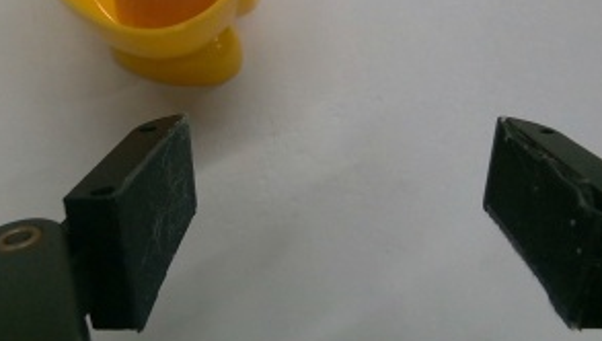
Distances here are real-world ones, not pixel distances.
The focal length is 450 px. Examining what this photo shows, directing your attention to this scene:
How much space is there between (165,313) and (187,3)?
90mm

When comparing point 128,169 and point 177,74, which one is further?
point 177,74

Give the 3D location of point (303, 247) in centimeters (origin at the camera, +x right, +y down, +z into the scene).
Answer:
(0.1, 2.5, 14.9)

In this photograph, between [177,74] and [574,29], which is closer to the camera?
[177,74]

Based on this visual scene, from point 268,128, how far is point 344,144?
2.9 cm

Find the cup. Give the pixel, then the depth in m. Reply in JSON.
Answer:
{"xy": [179, 44], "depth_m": 0.120}

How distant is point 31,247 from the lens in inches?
2.79

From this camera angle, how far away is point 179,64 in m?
0.16

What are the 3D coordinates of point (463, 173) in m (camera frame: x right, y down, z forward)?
(0.062, 0.001, 0.170)

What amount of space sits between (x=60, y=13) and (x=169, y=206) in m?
0.13

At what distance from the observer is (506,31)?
208 mm

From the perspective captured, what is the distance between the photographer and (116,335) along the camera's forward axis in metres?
0.13

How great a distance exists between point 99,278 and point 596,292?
0.09 m

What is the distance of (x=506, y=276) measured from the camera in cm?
15.4

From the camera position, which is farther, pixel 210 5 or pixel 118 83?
pixel 118 83

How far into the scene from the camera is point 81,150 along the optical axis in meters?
0.15

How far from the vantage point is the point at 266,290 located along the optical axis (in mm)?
142

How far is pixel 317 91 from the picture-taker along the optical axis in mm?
178
